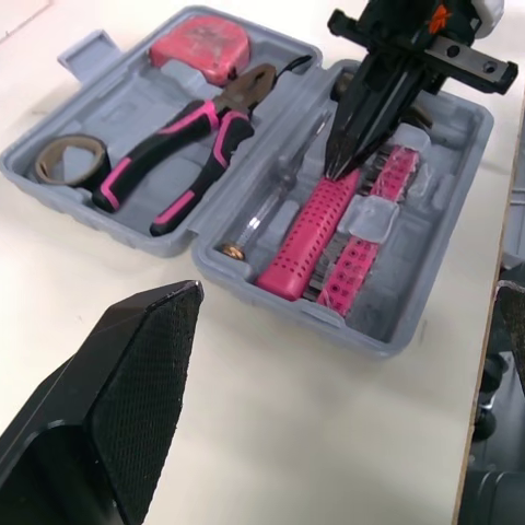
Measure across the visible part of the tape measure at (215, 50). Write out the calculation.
Real size: about 6.2 cm
Edges: (165, 34), (249, 61)
Size in pixels = sqrt((249 - 165)^2 + (61 - 34)^2) = 88 px
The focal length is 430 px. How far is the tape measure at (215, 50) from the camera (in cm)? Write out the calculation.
Distance from the camera = focal length * real size / size in pixels = 430 * 6.2 / 88 = 30.3 cm
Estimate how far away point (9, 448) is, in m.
0.053
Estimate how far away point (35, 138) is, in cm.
25.5
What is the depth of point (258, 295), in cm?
21.2
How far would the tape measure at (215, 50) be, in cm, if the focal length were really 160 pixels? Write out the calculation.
Distance from the camera = focal length * real size / size in pixels = 160 * 6.2 / 88 = 11.3 cm
